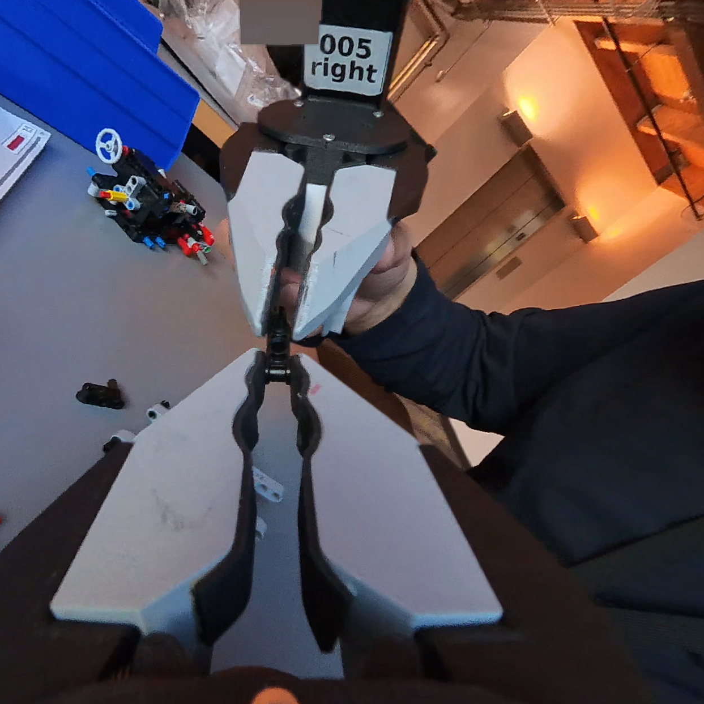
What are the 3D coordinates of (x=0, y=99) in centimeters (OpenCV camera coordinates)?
(-28.2, -20.1, 34.6)

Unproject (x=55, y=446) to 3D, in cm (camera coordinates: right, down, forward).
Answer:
(-13.0, 4.1, 17.8)

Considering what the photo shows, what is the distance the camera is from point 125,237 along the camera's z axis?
0.35 m

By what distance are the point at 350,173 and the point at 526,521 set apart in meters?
0.24

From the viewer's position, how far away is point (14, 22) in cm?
32.5

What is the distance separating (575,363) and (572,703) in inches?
14.55

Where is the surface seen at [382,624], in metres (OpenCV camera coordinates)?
(0.004, 0.039, 0.063)

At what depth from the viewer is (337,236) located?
16.9 centimetres

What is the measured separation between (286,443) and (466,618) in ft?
0.89

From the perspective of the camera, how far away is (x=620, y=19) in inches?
169.26

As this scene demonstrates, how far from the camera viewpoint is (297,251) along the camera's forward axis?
0.24m

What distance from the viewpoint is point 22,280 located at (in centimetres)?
23.0

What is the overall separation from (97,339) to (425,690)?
0.25 meters

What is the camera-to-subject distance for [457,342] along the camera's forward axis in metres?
0.40

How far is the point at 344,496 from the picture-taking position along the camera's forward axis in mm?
81

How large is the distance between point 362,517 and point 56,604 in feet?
0.16

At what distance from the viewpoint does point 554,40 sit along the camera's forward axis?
5.31m
